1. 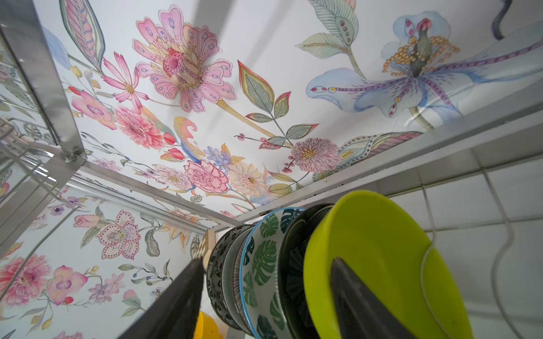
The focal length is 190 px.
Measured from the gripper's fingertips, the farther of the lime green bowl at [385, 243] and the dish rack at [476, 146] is the dish rack.
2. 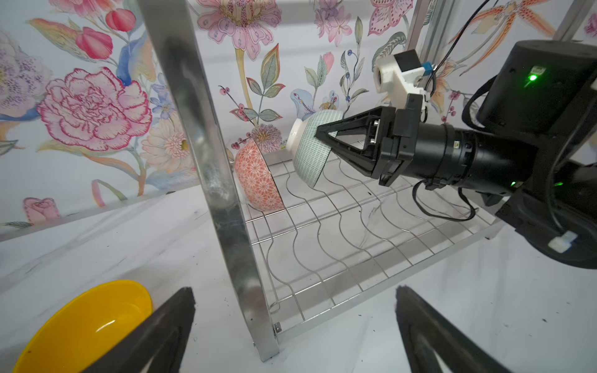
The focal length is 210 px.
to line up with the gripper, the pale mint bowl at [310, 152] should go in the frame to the left.
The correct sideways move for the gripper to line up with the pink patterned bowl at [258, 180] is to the left.
